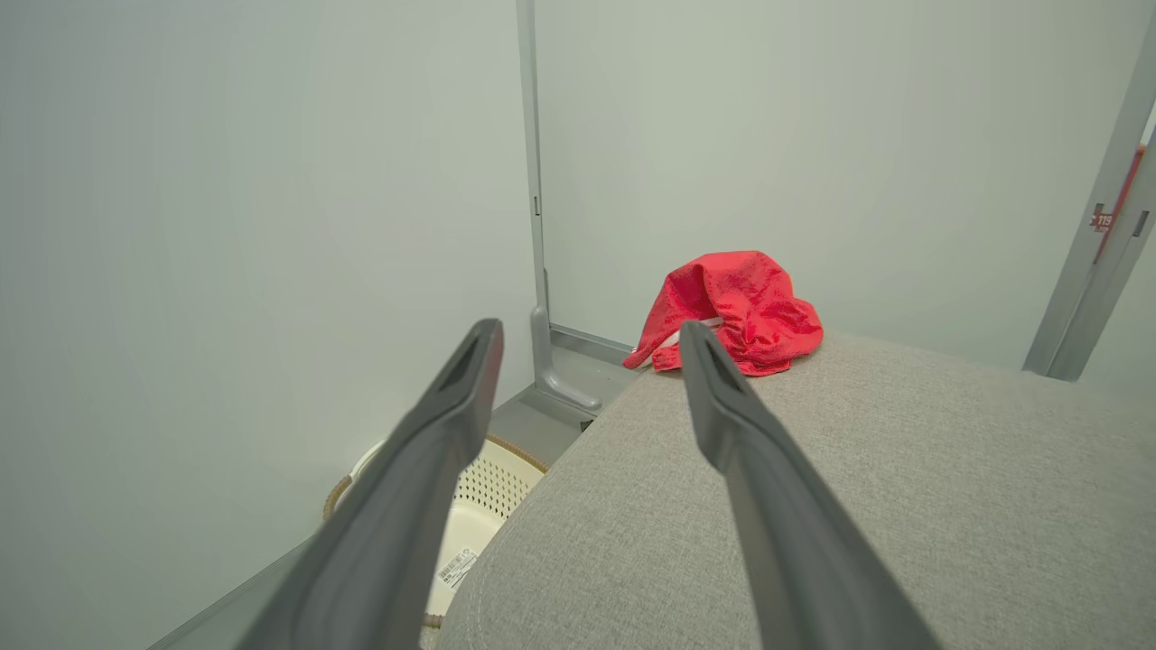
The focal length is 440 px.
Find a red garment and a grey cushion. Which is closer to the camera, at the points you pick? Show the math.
Red garment: pixel (732, 285), depth: about 47.1 cm
Grey cushion: pixel (985, 463), depth: about 30.5 cm
Compare the depths: 30.5 < 47.1
Closer: grey cushion
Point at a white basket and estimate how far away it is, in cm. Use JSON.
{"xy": [503, 472], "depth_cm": 67.7}
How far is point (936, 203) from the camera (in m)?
0.656
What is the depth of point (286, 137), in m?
0.469
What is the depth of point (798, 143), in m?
0.737
